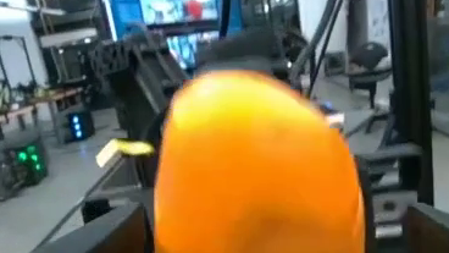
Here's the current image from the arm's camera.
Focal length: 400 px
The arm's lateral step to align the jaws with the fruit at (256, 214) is 5 mm left.
